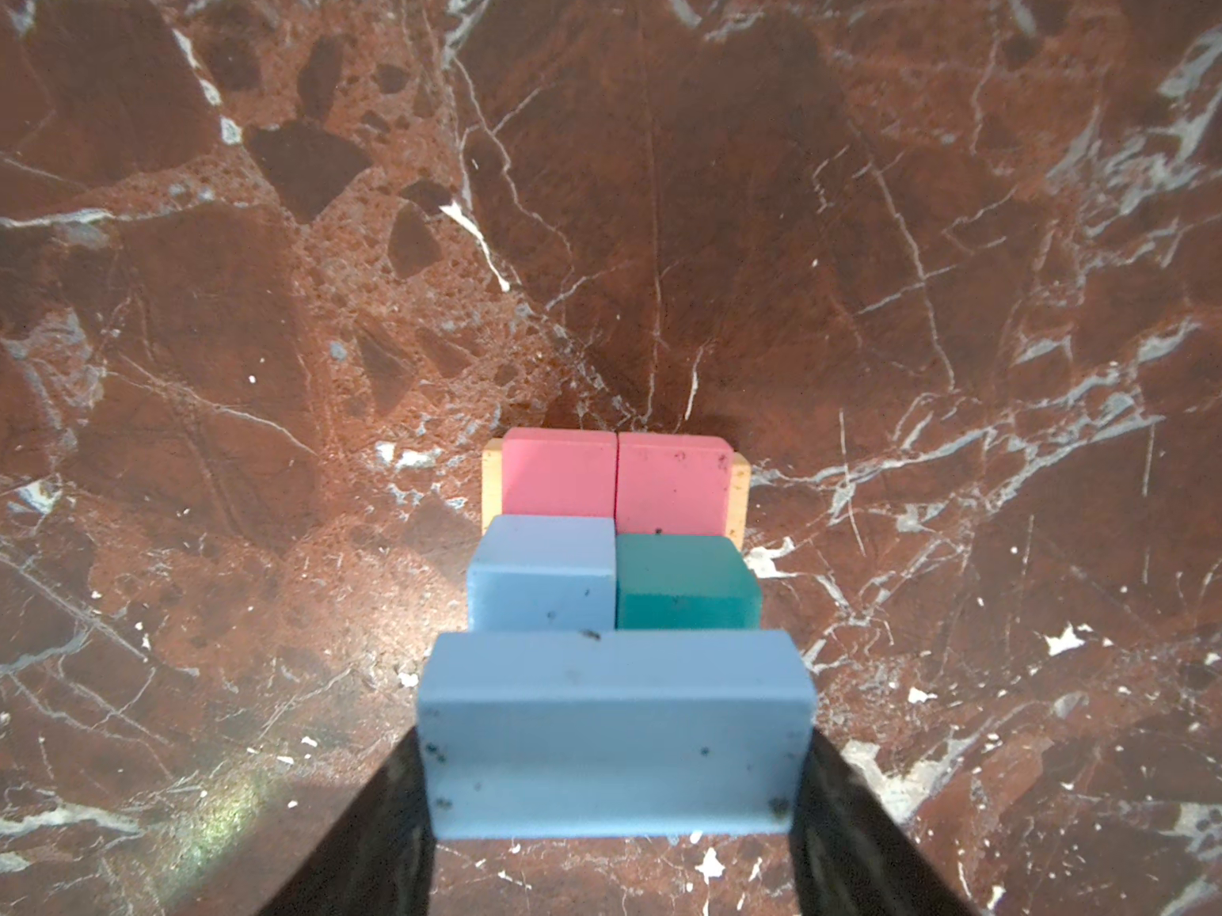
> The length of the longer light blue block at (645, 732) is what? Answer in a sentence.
I'd guess 6.0 cm.
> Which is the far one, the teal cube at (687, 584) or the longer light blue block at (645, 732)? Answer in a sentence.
The teal cube, it's more distant.
